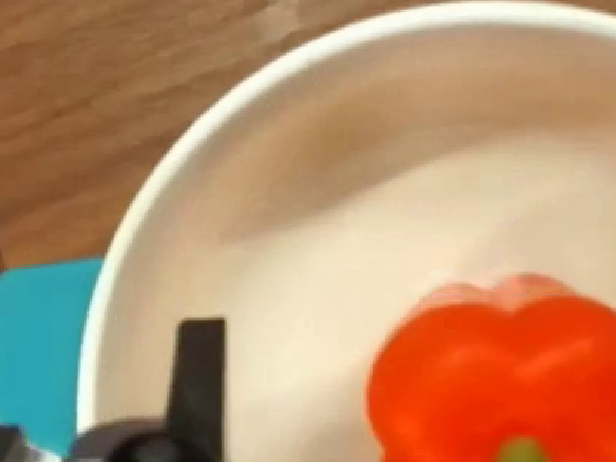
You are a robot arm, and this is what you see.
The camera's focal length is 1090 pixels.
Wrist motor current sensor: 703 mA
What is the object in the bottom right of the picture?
It is a red bell pepper.
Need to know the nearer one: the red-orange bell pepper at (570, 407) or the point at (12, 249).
red-orange bell pepper at (570, 407)
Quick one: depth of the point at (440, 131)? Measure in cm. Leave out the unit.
21.1
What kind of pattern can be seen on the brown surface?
Wood grain
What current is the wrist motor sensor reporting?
The wrist motor sensor reports 703 mA.
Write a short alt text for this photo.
Red pepper in a cream bowl
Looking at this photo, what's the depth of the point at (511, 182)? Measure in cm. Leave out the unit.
21.5
